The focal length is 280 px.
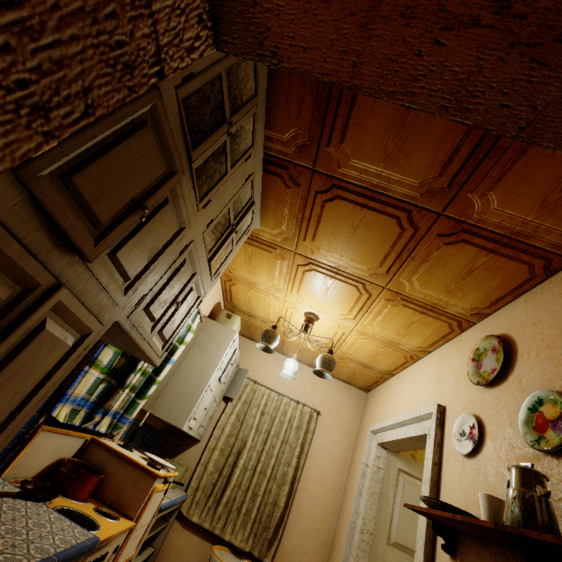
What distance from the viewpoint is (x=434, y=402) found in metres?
2.43

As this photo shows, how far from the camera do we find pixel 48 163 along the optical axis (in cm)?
63

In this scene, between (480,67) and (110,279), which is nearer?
(480,67)

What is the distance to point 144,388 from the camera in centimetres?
250

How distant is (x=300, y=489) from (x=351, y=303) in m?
2.63

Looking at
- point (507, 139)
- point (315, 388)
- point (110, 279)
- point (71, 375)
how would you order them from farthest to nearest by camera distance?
point (315, 388)
point (71, 375)
point (507, 139)
point (110, 279)

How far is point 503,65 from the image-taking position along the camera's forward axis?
0.56 meters

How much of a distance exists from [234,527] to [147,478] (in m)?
2.01

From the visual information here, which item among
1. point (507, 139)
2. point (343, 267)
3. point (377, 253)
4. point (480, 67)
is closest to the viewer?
point (480, 67)

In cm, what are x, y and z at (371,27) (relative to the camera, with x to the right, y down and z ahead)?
(19, -54, 60)

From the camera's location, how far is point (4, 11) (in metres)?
0.36

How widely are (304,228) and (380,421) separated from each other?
2.62 metres

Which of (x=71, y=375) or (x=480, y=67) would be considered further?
(x=71, y=375)

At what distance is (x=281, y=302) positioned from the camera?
3.29 m

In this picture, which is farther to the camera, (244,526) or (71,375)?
(244,526)

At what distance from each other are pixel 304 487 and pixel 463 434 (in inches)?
99.9

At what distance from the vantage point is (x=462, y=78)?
0.60 m

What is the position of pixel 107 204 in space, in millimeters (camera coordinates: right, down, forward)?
(-495, -219, 801)

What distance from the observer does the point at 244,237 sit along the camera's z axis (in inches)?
83.7

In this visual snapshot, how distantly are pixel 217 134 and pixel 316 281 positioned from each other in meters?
1.74

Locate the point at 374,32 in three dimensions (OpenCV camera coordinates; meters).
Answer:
(0.20, -0.53, 0.60)

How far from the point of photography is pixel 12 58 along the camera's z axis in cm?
38

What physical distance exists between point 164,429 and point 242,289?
2.15 m
